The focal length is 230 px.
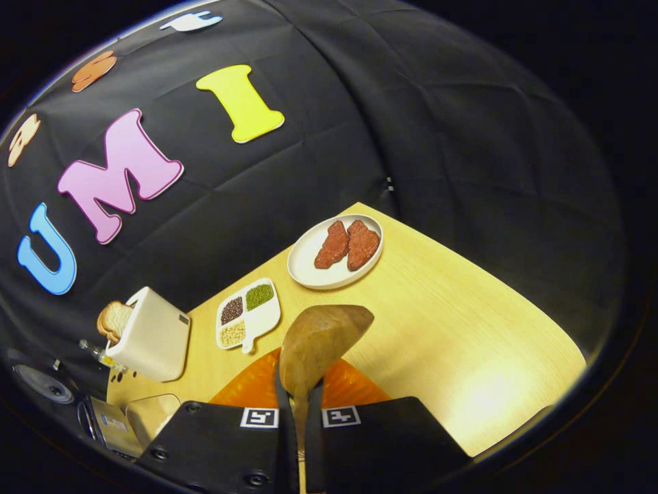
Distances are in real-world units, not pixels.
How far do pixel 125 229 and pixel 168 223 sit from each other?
142 millimetres

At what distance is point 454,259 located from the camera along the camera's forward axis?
1.025ft

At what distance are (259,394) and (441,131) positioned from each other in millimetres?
698

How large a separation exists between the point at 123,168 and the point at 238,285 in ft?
1.63

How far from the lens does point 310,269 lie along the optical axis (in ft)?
1.43

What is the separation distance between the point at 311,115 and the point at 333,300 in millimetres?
599

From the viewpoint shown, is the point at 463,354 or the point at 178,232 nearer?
the point at 463,354

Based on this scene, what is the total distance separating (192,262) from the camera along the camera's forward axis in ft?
1.80

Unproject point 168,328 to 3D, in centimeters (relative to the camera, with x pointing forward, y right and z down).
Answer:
(36.2, -34.9, 20.9)

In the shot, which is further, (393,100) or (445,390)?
(393,100)

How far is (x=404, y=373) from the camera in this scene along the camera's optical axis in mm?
212

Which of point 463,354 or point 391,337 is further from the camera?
point 391,337

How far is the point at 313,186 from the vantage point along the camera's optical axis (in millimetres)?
663

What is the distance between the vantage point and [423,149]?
0.58m

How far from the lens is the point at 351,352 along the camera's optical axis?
10.50 inches

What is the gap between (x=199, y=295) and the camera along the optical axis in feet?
1.94

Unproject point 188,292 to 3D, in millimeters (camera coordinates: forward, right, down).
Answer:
(568, -429, 161)
